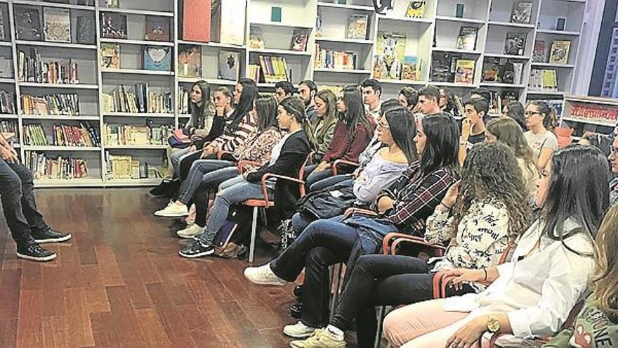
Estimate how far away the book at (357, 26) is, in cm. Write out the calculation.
Endpoints: (357, 13), (357, 39)
True size: about 29.8 cm
Size in the image = 39 - 13 = 26 px
Focal length: about 560 px
Depth = focal length * true size / size in the image = 560 * 29.8 / 26 = 641.8 cm
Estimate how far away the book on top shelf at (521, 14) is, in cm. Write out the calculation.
Endpoints: (511, 12), (532, 12)
True size: about 26.6 cm
Size in the image = 532 - 511 = 21 px
Depth = focal length * true size / size in the image = 560 * 26.6 / 21 = 709.3 cm
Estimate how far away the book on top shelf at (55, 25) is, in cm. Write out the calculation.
Endpoints: (56, 8), (56, 42)
True size: about 34.1 cm
Size in the image = 42 - 8 = 34 px
Depth = focal length * true size / size in the image = 560 * 34.1 / 34 = 561.6 cm
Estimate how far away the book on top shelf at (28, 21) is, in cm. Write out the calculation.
Endpoints: (28, 6), (28, 40)
True size: about 33.6 cm
Size in the image = 40 - 6 = 34 px
Depth = focal length * true size / size in the image = 560 * 33.6 / 34 = 553.4 cm
